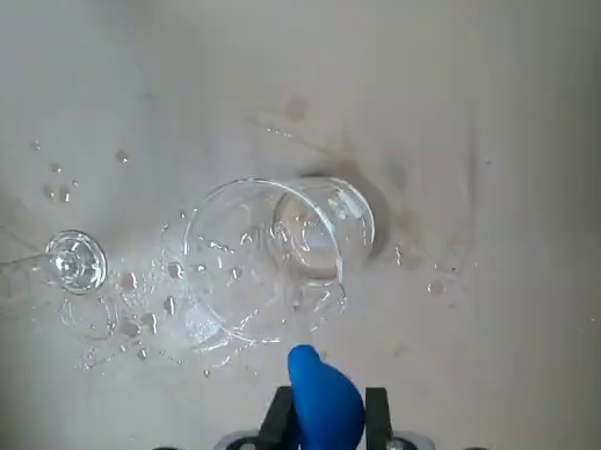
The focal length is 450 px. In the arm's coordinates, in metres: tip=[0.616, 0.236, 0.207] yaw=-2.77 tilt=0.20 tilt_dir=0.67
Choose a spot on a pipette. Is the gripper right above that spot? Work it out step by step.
Pipette: at (324, 412)
Spot straight below the gripper: (333, 408)
Offset right in the image ≈ 0.002 m
Offset up in the image ≈ 0.009 m
Image right, in the arm's axes = (cos(yaw), sin(yaw)) = (cos(-2.77), sin(-2.77)) = (-0.932, -0.363)
Image up, in the arm's axes = (-sin(yaw), cos(yaw)) = (0.363, -0.932)
Move = offset right × image right + offset up × image up = 0.002 × (-0.932, -0.363) + 0.009 × (0.363, -0.932) = (0.001, -0.009) m
New position = tip + move = (0.616, 0.236) + (0.001, -0.009) = (0.617, 0.227) m
Length of the move = √(0.001² + (-0.009)²) = 0.009 m
Lined up (within 0.02 m)? 0.009 < 0.02, so yes
